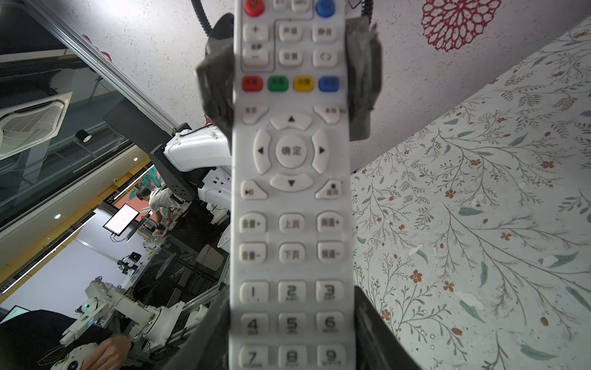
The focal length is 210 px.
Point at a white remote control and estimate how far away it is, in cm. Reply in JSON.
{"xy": [292, 299], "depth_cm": 7.4}
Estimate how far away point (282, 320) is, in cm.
7.3
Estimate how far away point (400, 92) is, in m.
0.594
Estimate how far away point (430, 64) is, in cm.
55.3
